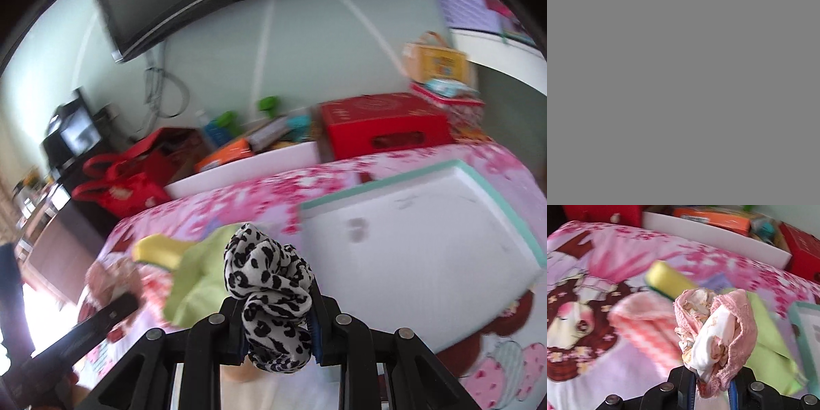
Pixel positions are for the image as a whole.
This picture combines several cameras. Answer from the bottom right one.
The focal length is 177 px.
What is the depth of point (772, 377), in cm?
19.0
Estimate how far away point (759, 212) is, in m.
0.631
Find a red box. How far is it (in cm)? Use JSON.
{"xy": [819, 259], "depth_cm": 47.1}
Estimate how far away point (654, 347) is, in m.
0.194
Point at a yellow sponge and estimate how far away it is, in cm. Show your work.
Pixel: (669, 279)
Edges: (662, 294), (678, 271)
Span in pixels = sqrt((678 - 662)^2 + (294 - 271)^2) = 28 px
Real span ≈ 3.2 cm
Distance = focal length * real span / span in pixels = 177 * 3.2 / 28 = 20.2 cm
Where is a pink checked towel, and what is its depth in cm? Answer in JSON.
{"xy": [649, 328], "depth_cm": 20.2}
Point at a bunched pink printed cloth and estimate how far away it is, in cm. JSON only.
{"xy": [716, 334], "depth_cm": 8.6}
